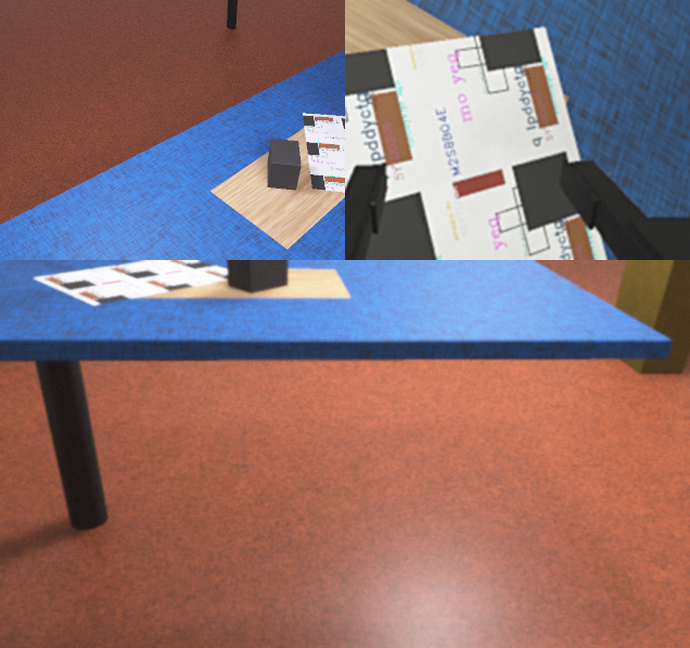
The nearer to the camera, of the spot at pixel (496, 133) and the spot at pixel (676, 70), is the spot at pixel (496, 133).
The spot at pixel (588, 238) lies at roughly 29.0 centimetres from the camera.
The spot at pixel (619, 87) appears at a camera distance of 32.8 centimetres.
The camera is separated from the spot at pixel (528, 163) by 27.2 centimetres.
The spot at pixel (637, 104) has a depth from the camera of 33.5 centimetres.
